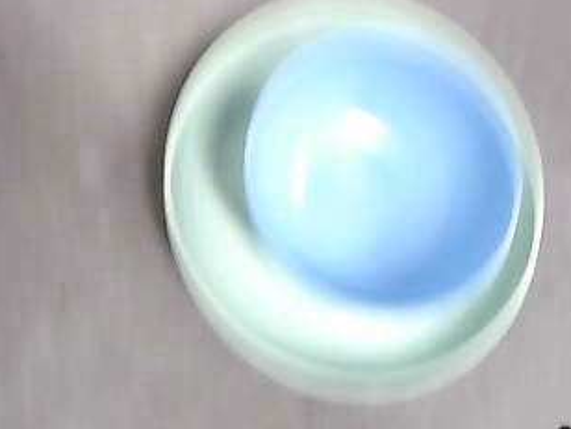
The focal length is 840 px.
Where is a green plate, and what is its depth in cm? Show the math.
Location: (329, 346)
Edge pixels: (163, 179), (542, 209)
Apparent size = sqrt((542 - 163)^2 + (209 - 179)^2) = 380 px
Real size ≈ 20.9 cm
Depth = focal length * real size / apparent size = 840 * 20.9 / 380 = 46.2 cm
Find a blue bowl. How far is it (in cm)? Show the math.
Location: (382, 160)
Edge pixels: (383, 28), (383, 305)
Apparent size = 305 - 28 = 277 px
Real size ≈ 13.9 cm
Depth = focal length * real size / apparent size = 840 * 13.9 / 277 = 42.2 cm
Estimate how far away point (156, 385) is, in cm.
41.8
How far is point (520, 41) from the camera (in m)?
0.49
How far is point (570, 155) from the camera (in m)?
0.48
